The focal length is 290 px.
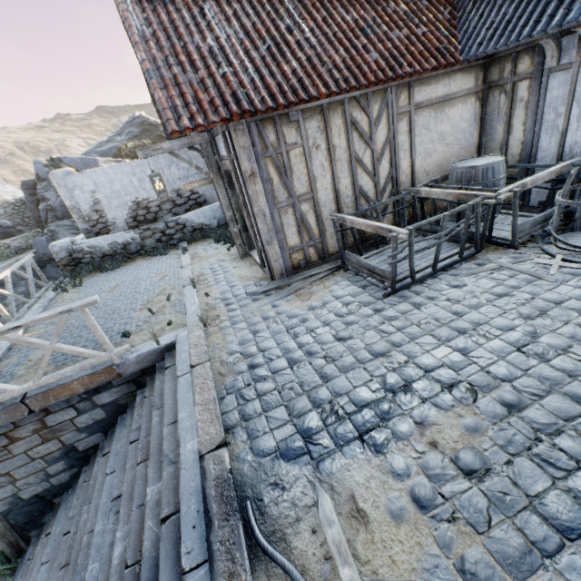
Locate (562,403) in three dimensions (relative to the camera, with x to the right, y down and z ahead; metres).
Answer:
(2.39, 0.99, 2.55)

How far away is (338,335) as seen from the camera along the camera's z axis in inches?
160

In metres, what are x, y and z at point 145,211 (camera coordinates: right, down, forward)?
(-5.16, -2.80, 10.34)

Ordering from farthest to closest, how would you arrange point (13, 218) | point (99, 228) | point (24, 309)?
point (13, 218), point (99, 228), point (24, 309)

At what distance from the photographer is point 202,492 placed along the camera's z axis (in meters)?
2.55

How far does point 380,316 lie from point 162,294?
16.6 ft

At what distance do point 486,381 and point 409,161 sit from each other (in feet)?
15.3

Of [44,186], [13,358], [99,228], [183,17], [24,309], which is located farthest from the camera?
[44,186]

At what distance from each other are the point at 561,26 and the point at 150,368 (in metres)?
8.00

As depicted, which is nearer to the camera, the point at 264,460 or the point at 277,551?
the point at 277,551

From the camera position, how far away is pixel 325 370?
11.6ft

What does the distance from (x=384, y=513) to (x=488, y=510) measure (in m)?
0.71

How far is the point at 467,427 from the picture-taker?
256 centimetres

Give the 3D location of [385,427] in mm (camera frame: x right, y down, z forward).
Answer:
(895, 1289, 2740)

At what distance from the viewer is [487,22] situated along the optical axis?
16.7 feet

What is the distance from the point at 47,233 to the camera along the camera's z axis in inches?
639

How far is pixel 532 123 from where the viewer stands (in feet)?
17.7

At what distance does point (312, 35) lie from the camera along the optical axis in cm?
522

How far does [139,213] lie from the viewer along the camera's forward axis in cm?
1034

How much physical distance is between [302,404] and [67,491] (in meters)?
5.42

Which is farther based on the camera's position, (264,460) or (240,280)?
(240,280)

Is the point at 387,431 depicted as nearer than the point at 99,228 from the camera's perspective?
Yes

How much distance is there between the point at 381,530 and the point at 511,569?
0.76 metres
